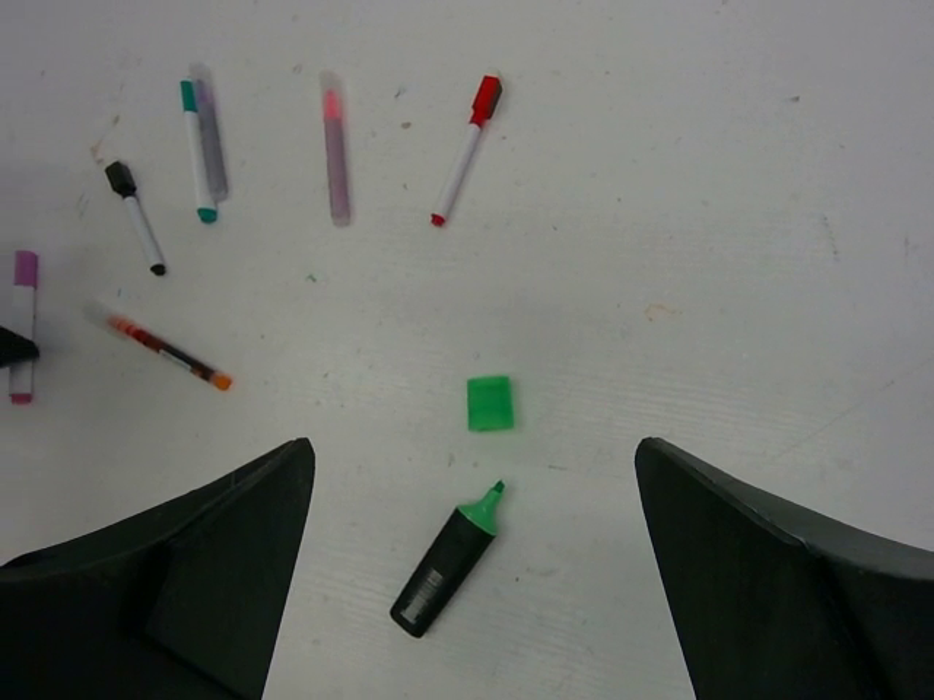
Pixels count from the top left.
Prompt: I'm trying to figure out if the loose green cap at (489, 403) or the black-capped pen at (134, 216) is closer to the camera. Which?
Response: loose green cap

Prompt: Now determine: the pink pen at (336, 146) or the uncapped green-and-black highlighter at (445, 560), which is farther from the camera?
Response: pink pen

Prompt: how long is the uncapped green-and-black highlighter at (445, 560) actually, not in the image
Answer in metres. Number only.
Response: 0.099

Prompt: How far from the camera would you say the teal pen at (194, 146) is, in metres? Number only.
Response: 0.425

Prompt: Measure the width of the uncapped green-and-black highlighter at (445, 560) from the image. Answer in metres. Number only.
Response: 0.026

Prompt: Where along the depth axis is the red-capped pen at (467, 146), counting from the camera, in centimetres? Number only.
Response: 37.7

